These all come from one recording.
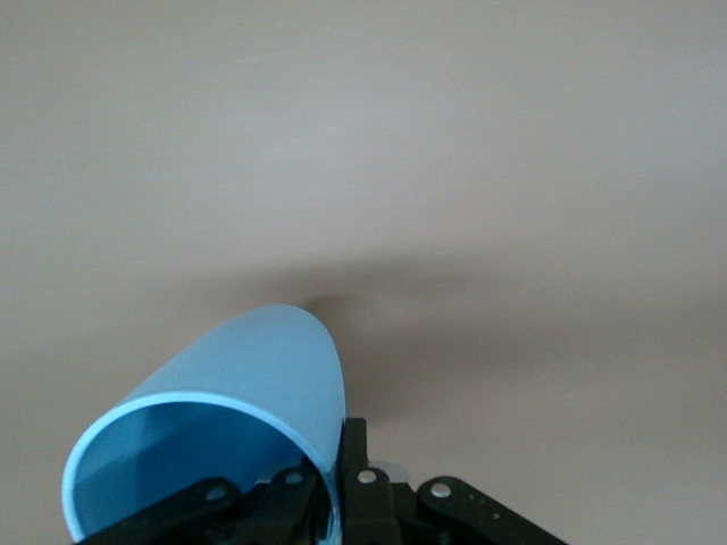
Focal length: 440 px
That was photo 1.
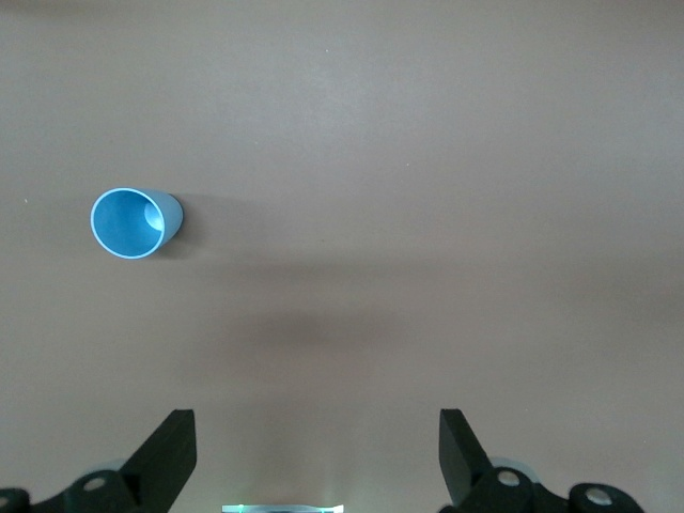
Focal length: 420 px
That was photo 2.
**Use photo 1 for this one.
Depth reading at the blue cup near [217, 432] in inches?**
About 7.1 in.

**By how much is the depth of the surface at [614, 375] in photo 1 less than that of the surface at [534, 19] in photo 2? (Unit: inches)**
7.9 in.

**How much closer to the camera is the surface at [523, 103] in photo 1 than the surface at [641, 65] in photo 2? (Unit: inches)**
10.3 in.

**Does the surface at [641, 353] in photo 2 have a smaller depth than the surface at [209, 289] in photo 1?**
No.

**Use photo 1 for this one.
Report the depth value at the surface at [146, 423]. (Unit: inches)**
About 5.8 in.

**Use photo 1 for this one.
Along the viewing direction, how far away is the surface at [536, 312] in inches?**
About 12.0 in.

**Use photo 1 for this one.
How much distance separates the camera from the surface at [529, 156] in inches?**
About 11.1 in.

